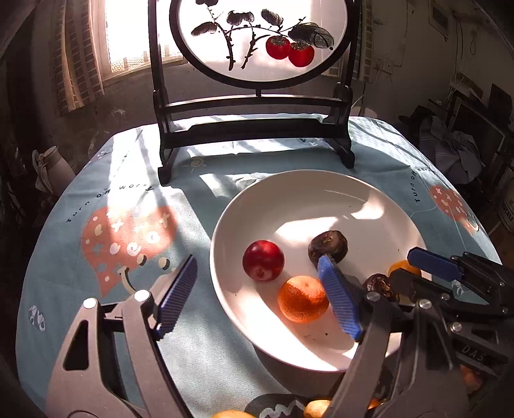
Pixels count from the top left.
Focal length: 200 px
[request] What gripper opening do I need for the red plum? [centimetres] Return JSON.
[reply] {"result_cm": 3.9}
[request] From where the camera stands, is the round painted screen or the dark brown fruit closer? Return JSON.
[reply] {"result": "dark brown fruit"}
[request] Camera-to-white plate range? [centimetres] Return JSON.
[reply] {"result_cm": 25.4}
